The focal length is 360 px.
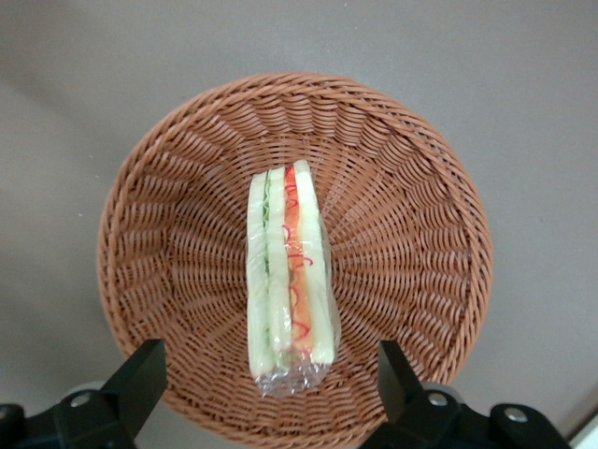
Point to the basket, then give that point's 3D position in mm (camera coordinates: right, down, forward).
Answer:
(178, 205), at (-104, -20, 306)

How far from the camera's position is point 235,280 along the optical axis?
312 millimetres

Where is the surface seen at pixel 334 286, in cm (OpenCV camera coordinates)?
(2.8, 4.9, 31.0)

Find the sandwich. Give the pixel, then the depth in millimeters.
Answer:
(286, 284), 216 millimeters

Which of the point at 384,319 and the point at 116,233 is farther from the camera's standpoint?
the point at 384,319

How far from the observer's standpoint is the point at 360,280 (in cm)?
30.6

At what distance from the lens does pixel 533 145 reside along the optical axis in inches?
11.81

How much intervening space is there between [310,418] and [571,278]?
26.0 centimetres

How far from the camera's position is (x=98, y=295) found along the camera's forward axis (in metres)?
0.333

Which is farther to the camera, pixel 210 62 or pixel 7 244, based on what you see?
pixel 7 244

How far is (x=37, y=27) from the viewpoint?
0.292 m

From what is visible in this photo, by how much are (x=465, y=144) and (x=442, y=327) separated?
0.152 m

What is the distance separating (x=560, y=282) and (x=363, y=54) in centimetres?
26.2

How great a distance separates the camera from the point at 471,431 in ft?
0.320

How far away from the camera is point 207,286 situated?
0.314 metres

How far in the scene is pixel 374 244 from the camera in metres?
0.301

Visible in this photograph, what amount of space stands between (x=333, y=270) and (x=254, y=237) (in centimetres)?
9.2

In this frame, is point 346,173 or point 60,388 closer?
point 346,173

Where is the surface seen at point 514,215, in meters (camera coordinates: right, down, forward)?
(0.184, -0.012, 0.311)
